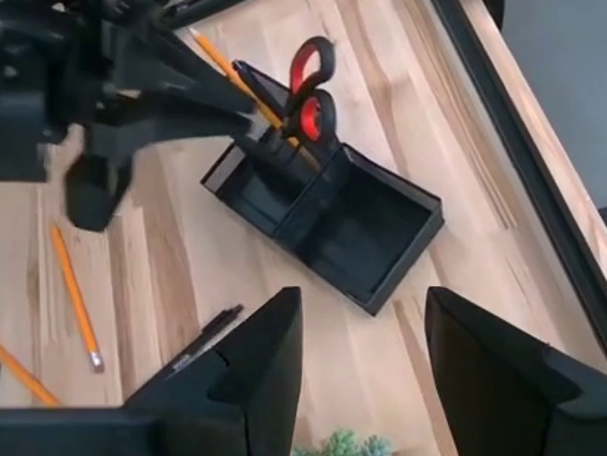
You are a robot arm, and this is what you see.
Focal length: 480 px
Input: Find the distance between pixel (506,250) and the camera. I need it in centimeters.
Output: 39.5 centimeters
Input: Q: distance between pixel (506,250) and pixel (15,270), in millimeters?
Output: 509 millimeters
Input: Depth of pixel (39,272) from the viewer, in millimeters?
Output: 529 millimeters
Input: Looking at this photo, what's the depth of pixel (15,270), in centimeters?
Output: 53.9 centimeters
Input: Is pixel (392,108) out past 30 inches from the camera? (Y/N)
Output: N
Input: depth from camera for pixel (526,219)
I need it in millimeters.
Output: 398 millimeters
